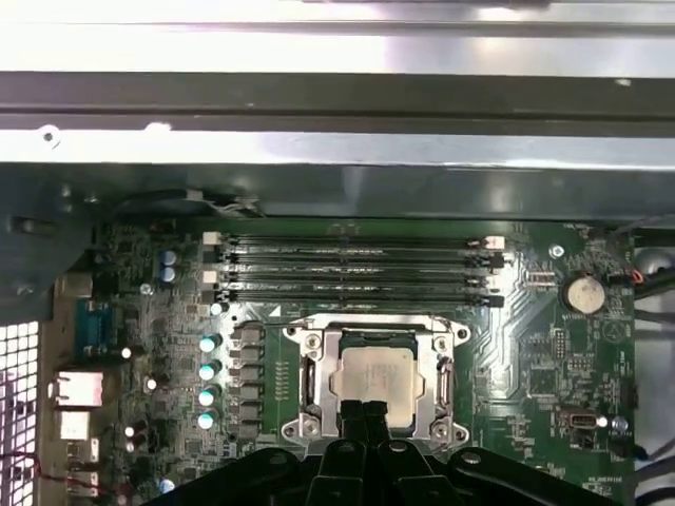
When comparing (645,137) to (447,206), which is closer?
(645,137)

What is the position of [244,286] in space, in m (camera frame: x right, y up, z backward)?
(-0.050, -0.016, -0.230)

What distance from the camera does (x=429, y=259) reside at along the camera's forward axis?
0.753 feet

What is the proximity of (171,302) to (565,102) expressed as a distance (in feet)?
0.69

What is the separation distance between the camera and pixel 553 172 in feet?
0.29

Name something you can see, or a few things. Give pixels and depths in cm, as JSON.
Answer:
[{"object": "grey case wall", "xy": [338, 149], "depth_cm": 8.5}, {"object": "green motherboard", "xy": [527, 348], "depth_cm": 23.0}, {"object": "cpu cover", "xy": [316, 370], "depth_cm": 22.5}]

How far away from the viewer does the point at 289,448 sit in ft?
0.75

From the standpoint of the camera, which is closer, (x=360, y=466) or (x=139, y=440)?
(x=360, y=466)

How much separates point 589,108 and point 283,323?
7.12 inches

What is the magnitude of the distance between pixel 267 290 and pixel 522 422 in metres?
0.16

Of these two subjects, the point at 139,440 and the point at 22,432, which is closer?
the point at 22,432

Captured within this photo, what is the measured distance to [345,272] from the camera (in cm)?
23.1

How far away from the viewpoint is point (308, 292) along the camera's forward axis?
9.10 inches

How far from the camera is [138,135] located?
8.6 cm

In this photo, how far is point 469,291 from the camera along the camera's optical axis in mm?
228

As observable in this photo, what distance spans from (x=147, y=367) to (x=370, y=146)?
0.20 meters

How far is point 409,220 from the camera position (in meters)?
0.23

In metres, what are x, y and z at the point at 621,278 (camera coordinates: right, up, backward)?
(0.152, -0.011, -0.220)
